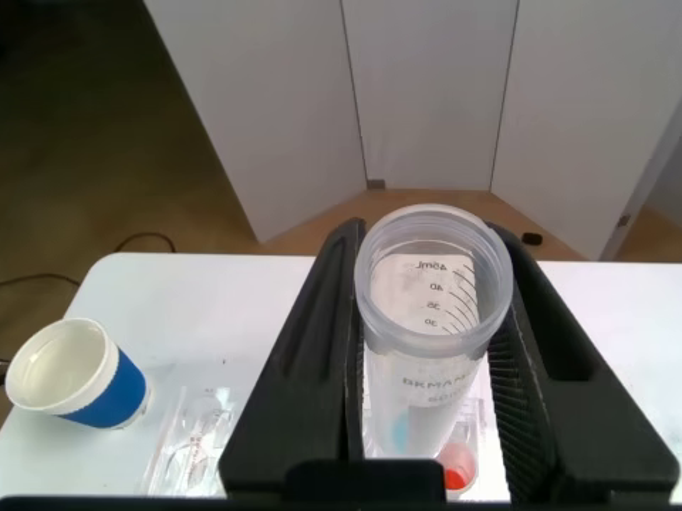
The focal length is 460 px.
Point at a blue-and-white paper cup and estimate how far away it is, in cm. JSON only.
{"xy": [76, 381], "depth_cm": 36.9}
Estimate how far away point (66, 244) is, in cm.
159.8
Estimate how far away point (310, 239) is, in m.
1.469
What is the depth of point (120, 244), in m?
1.568
